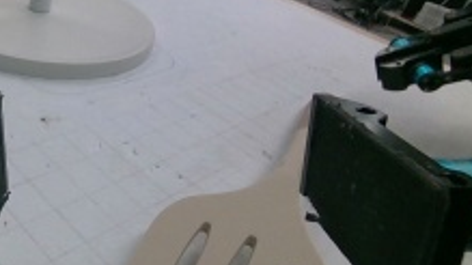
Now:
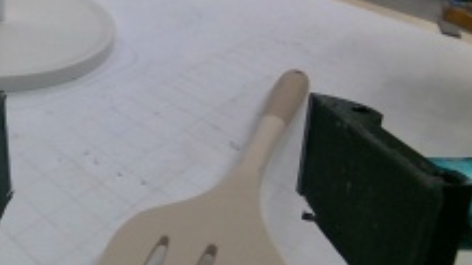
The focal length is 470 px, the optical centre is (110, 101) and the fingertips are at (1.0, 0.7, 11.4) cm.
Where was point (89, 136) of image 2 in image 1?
[128, 128]
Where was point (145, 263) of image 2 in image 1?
[186, 246]
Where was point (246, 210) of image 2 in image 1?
[283, 210]
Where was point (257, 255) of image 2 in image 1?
[295, 251]
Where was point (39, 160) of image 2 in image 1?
[81, 143]
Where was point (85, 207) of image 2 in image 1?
[124, 191]
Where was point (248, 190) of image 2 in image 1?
[284, 193]
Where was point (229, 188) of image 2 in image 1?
[264, 190]
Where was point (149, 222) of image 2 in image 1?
[190, 210]
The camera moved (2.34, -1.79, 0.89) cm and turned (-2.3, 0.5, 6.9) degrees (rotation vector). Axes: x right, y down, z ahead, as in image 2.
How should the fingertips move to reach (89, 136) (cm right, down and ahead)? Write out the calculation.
Match in image 1: (128, 128)
Lens distortion: small
Corrected for the turn = (128, 128) rotated by (2.3, -0.5, -6.9) degrees = (126, 107)
Shift in x = 126 - 89 = 37 px
Pixels from centre = 126 - 110 = 16 px
Depth = (focal length * move right - pixels from centre * move ahead) / shift = (470 * 2.34 - 16 * 0.89) / 37 = (1099.8 - 14.24) / 37 = 1085.56 / 37 = 29.3 cm
Right of the camera = (x - centre x) * depth / focal length = (89 - 110) * 29.3 / 470 = -1.3 cm
Down from the camera = (y - centre y) * depth / focal length = (136 - 101) * 29.3 / 470 = 2.2 cm
From the fingertips = (right, down, depth) - fingertips = (-1.3, 2.2, 29.3) - (1.0, 0.7, 11.4) = (-2.3, 1.5, 17.9) cm
Is that point where the fingertips would close? no
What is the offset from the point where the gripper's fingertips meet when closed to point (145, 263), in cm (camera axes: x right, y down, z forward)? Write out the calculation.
Match in image 1: (186, 246)
Lens distortion: small
Corrected for the turn = (186, 246) rotated by (2.3, -0.5, -6.9) degrees = (197, 216)
Shift in x = 197 - 145 = 52 px
Pixels from centre = 197 - 110 = 87 px
Depth = (focal length * move right - pixels from centre * move ahead) / shift = (470 * 2.34 - 87 * 0.89) / 52 = (1099.8 - 77.43) / 52 = 1022.37 / 52 = 19.7 cm
Right of the camera = (x - centre x) * depth / focal length = (145 - 110) * 19.7 / 470 = 1.5 cm
Down from the camera = (y - centre y) * depth / focal length = (263 - 101) * 19.7 / 470 = 6.8 cm
From the fingertips = (right, down, depth) - fingertips = (1.5, 6.8, 19.7) - (1.0, 0.7, 11.4) = (0.5, 6.1, 8.3) cm
Is that point where the fingertips would close? no
